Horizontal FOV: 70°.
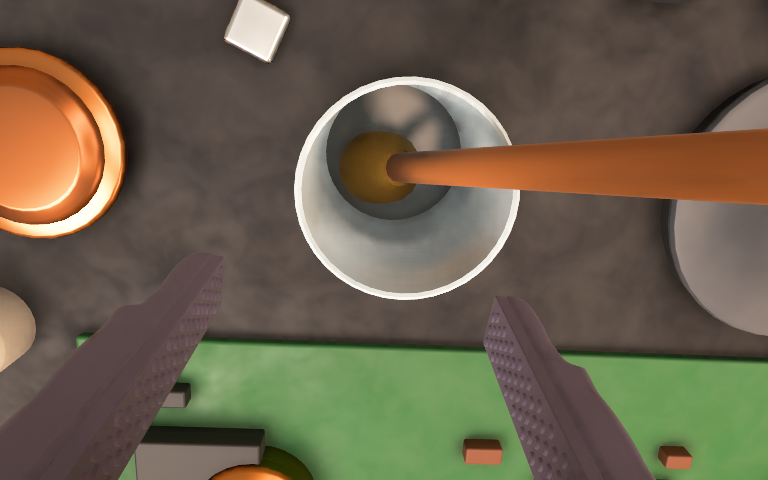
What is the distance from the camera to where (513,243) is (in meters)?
0.391

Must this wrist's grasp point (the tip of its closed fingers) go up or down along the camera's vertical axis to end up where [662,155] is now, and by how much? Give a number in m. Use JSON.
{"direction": "up", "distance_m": 0.039}

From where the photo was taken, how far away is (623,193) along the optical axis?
148 millimetres

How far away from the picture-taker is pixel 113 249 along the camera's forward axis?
38.5cm

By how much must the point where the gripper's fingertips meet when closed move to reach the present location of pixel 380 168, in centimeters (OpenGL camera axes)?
(0.6, 5.7, -12.9)

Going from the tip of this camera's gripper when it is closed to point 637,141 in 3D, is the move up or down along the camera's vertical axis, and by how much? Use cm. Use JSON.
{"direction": "up", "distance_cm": 4.4}

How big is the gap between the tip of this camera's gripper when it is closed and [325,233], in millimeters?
103

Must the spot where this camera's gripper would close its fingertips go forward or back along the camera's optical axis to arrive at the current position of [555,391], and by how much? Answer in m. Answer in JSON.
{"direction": "back", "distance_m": 0.047}

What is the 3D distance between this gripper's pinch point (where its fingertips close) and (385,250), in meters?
0.140

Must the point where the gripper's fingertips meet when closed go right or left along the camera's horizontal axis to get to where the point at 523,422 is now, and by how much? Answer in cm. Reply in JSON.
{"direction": "right", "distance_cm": 4.0}

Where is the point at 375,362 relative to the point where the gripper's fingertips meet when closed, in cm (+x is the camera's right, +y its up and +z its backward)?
(0.2, -7.1, -23.6)

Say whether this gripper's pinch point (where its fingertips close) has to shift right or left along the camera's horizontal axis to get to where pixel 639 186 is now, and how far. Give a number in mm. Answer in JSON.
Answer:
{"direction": "right", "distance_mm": 73}

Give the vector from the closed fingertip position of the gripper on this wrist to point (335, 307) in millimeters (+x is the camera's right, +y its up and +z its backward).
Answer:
(-28, -31, -234)

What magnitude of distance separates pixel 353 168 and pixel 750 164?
21.8cm

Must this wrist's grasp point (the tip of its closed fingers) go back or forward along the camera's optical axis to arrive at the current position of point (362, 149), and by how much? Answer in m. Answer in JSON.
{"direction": "forward", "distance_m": 0.138}

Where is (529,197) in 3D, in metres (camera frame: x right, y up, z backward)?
(0.101, 0.030, -0.383)

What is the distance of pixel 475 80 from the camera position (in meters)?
0.360

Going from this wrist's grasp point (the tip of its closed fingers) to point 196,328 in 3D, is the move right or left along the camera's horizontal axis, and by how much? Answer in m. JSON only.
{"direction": "left", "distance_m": 0.040}
